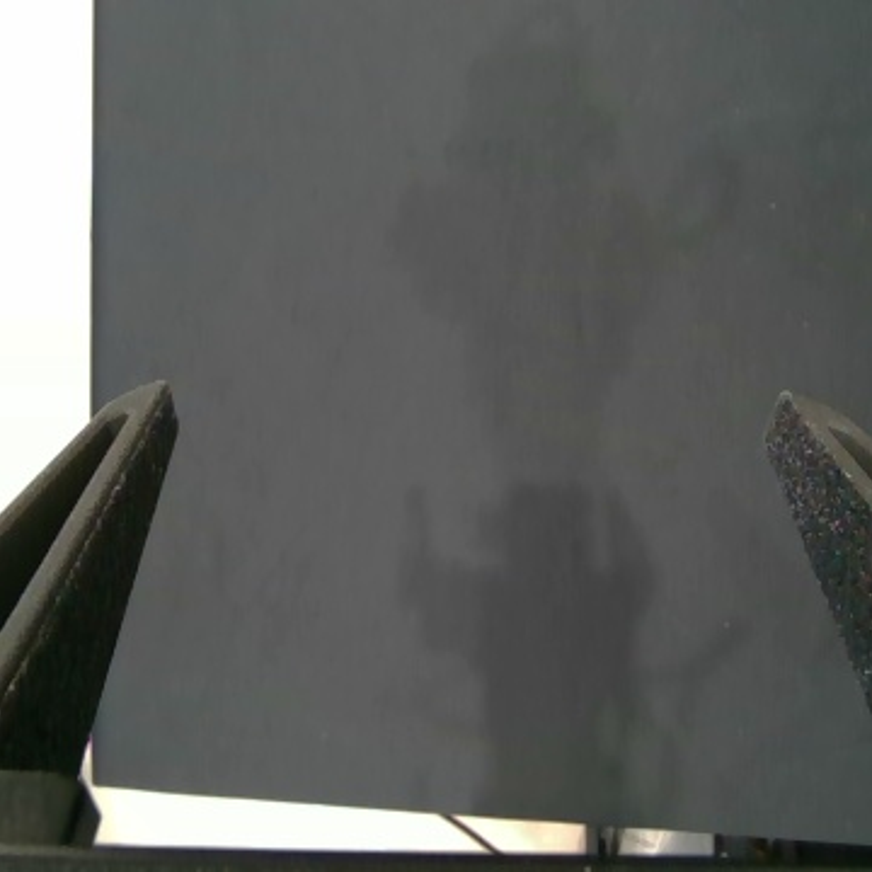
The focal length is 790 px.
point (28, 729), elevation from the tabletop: 35.2 cm.
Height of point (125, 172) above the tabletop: 0.0 cm.
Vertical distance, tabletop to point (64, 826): 36.0 cm.
